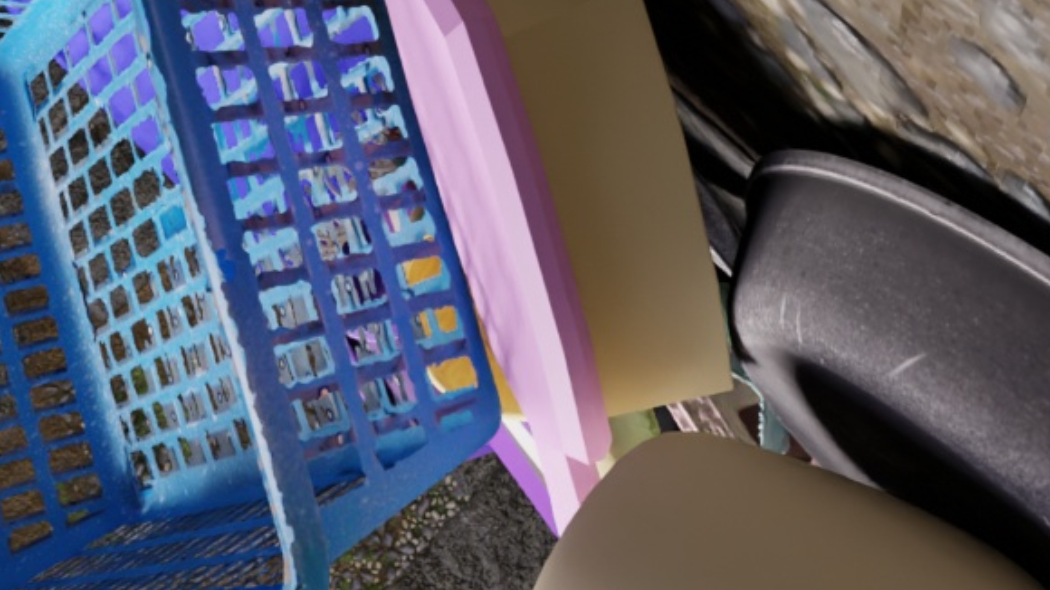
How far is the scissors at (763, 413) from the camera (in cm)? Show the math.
Opposite edges: (723, 283), (787, 453)
Real size across the view ~ 5.7 cm
Size in pixels = sqrt((787 - 723)**2 + (453 - 283)**2) = 182 px
Focal length ~ 1660 px
Depth = focal length * real size / size in pixels = 1660 * 5.7 / 182 = 52.0 cm
